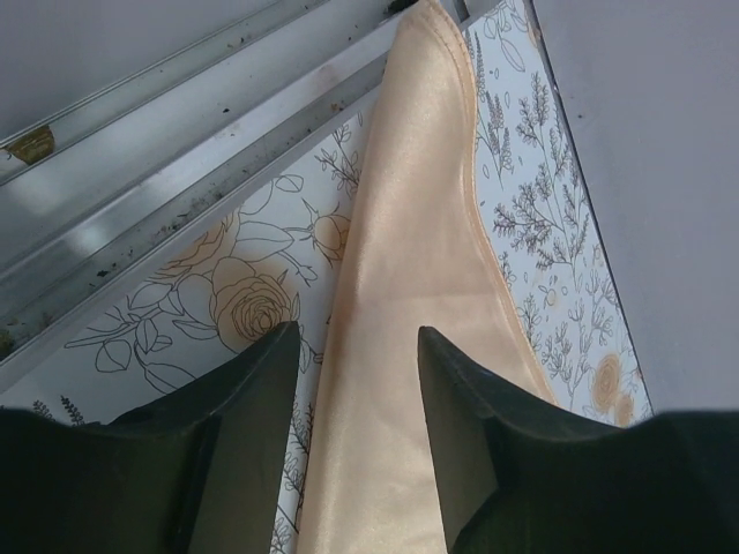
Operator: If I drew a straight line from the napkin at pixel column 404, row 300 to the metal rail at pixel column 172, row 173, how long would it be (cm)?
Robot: Straight line: 9.5 cm.
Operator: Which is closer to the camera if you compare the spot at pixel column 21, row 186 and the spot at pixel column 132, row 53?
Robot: Going with the spot at pixel column 21, row 186.
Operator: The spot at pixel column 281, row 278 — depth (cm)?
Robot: The camera is 15.0 cm from the spot at pixel column 281, row 278.
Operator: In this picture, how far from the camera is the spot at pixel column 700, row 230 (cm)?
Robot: It's roughly 26.0 cm from the lens.
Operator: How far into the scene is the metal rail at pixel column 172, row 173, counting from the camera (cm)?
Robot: The camera is 14.4 cm from the metal rail at pixel column 172, row 173.
